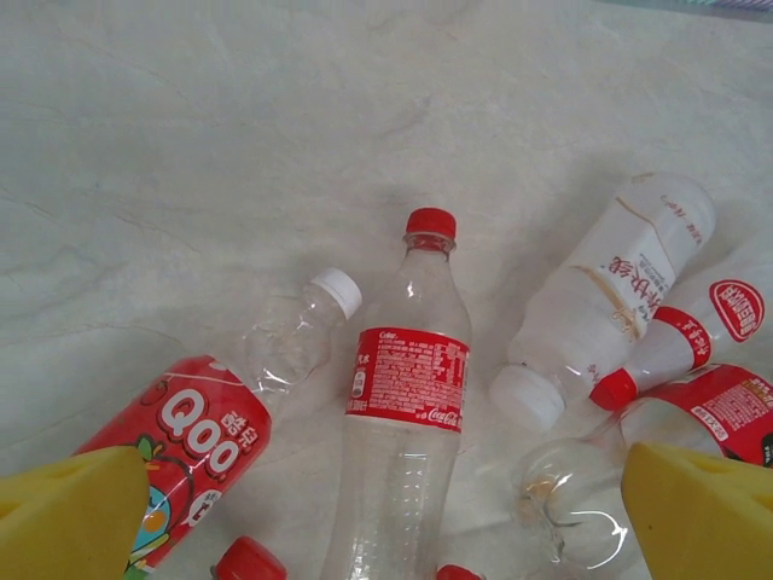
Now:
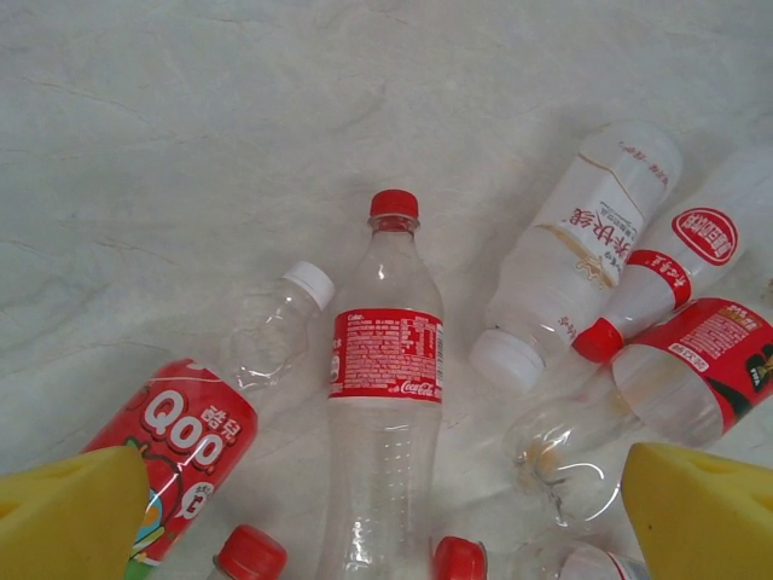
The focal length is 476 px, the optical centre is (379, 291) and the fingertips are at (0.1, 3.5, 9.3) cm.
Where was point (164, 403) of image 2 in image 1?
[184, 403]
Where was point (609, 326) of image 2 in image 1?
[626, 377]
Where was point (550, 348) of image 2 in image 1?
[572, 391]
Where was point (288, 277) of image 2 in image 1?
[316, 282]
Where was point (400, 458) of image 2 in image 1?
[416, 485]
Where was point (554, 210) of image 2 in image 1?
[591, 254]
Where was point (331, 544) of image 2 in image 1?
[333, 565]
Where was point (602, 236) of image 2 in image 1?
[638, 288]
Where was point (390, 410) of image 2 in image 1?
[411, 434]
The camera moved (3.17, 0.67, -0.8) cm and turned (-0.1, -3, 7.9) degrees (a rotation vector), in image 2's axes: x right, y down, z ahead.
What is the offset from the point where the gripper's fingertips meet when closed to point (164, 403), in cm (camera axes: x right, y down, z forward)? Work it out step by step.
In image 1: (184, 403)
Lens distortion: small
Corrected for the turn = (184, 403) rotated by (0.1, 3, -7.9) degrees = (229, 424)
Shift in x = 229 - 164 = 65 px
Pixels from centre = 229 - 379 = -150 px
Depth = (focal length * move right - pixels from centre * move ahead) / shift = (476 * 3.17 - (-150) * (-0.8)) / 65 = (1508.92 - 120) / 65 = 1388.92 / 65 = 21.4 cm
Right of the camera = (x - centre x) * depth / focal length = (164 - 379) * 21.4 / 476 = -9.7 cm
Down from the camera = (y - centre y) * depth / focal length = (403 - 291) * 21.4 / 476 = 5.0 cm
From the fingertips = (right, down, depth) - fingertips = (-9.7, 5.0, 21.4) - (0.1, 3.5, 9.3) = (-9.8, 1.5, 12.1) cm
If I closed now, would that point be between the fingertips? no
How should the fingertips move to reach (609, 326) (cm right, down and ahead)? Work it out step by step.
In image 1: (626, 377)
Lens distortion: small
Corrected for the turn = (626, 377) rotated by (0.1, 3, -7.9) degrees = (668, 341)
Shift in x = 668 - 609 = 59 px
Pixels from centre = 668 - 379 = 289 px
Depth = (focal length * move right - pixels from centre * move ahead) / shift = (476 * 3.17 - 289 * (-0.8)) / 59 = (1508.92 - (-231.2)) / 59 = 1740.12 / 59 = 29.5 cm
Right of the camera = (x - centre x) * depth / focal length = (609 - 379) * 29.5 / 476 = 14.3 cm
Down from the camera = (y - centre y) * depth / focal length = (326 - 291) * 29.5 / 476 = 2.2 cm
From the fingertips = (right, down, depth) - fingertips = (14.3, 2.2, 29.5) - (0.1, 3.5, 9.3) = (14.2, -1.3, 20.2) cm
If I closed now, would that point be between the fingertips? no
